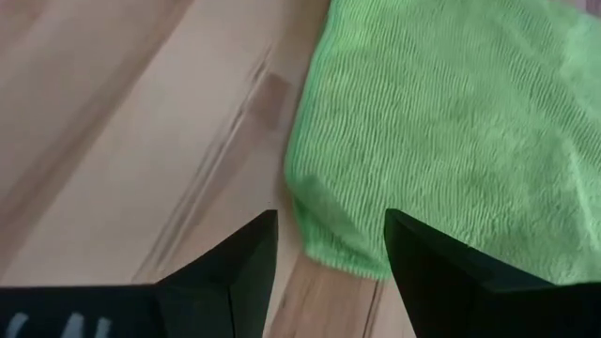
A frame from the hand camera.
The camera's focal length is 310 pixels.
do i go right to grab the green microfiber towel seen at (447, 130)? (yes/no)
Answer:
Yes.
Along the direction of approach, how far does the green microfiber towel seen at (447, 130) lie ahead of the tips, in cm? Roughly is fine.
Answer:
5 centimeters more.
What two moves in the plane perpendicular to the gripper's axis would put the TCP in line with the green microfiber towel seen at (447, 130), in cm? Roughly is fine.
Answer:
Move 6 centimeters to the right and 2 centimeters up.
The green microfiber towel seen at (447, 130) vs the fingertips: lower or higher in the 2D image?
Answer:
In the 2D image, the green microfiber towel seen at (447, 130) appears higher than the fingertips.
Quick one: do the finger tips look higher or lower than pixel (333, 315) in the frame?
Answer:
The finger tips are higher in the frame.
